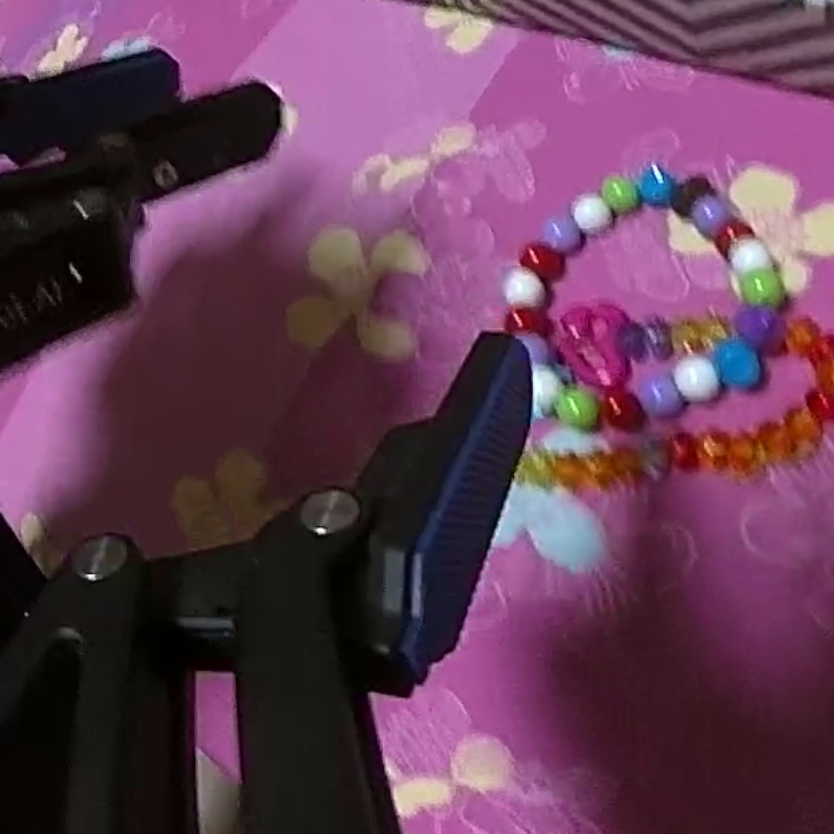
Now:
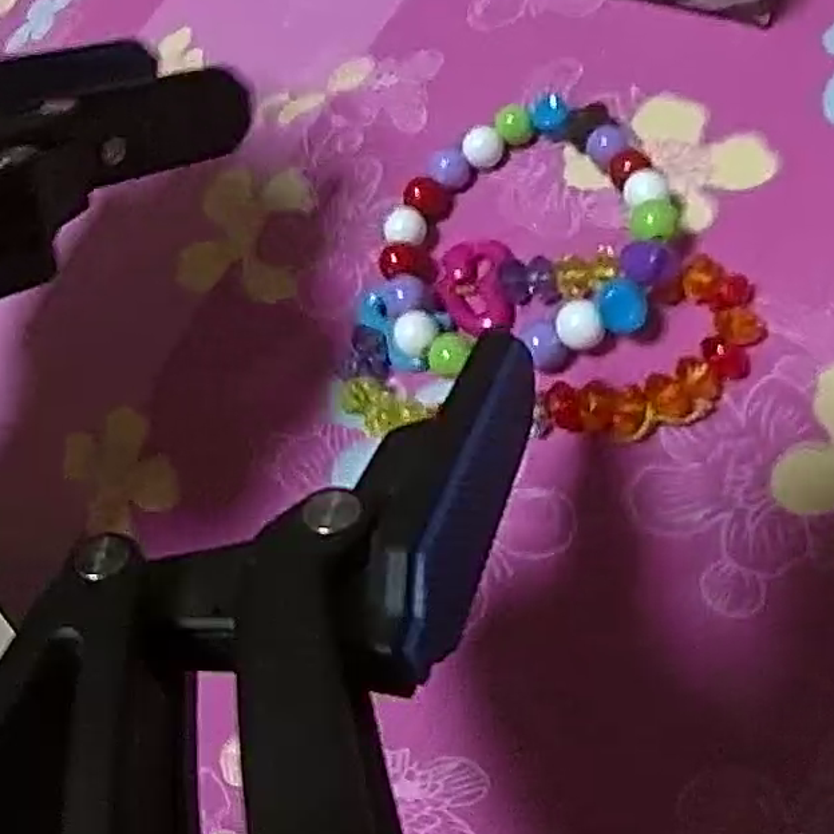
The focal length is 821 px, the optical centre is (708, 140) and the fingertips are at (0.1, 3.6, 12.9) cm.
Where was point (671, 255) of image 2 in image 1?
[777, 317]
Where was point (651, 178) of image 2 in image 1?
[755, 247]
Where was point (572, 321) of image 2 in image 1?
[690, 377]
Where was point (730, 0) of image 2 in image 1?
[814, 79]
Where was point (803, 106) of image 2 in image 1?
out of view
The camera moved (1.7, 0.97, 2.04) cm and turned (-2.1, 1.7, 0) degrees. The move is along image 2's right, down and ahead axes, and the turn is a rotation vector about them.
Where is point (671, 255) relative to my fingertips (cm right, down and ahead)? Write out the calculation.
Same point in image 1: (777, 317)
Lens distortion: small
With the camera's turn undone = (777, 317) rotated by (2.1, -1.7, 0) degrees = (752, 285)
Parallax in x = 752 − 671 = 81 px
Pixels from centre = 752 − 708 = 44 px
Depth = (focal length × move right − pixels from centre × move ahead) ÷ parallax = (821 × 1.7 − 44 × 2.04) ÷ 81 = (1395.7 − 89.76) ÷ 81 = 1305.94 ÷ 81 = 16.1 cm
Right of the camera = (x − centre x) × depth ÷ focal length = (671 − 708) × 16.1 ÷ 821 = -0.7 cm
Down from the camera = (y − centre y) × depth ÷ focal length = (255 − 140) × 16.1 ÷ 821 = 2.3 cm
From the fingertips = (right, down, depth) − fingertips = (-0.7, 2.3, 16.1) − (0.1, 3.6, 12.9) = (-0.8, -1.3, 3.2) cm
Would the fingertips close on that exact spot? no
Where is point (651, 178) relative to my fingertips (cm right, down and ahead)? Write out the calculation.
Same point in image 1: (755, 247)
Lens distortion: small
With the camera's turn undone = (755, 247) rotated by (2.1, -1.7, 0) degrees = (730, 216)
Parallax in x = 730 − 651 = 79 px
Pixels from centre = 730 − 708 = 22 px
Depth = (focal length × move right − pixels from centre × move ahead) ÷ parallax = (821 × 1.7 − 22 × 2.04) ÷ 79 = (1395.7 − 44.88) ÷ 79 = 1350.82 ÷ 79 = 17.1 cm
Right of the camera = (x − centre x) × depth ÷ focal length = (651 − 708) × 17.1 ÷ 821 = -1.2 cm
Down from the camera = (y − centre y) × depth ÷ focal length = (178 − 140) × 17.1 ÷ 821 = 0.8 cm
From the fingertips = (right, down, depth) − fingertips = (-1.2, 0.8, 17.1) − (0.1, 3.6, 12.9) = (-1.3, -2.8, 4.2) cm
Would the fingertips close on that exact spot? no
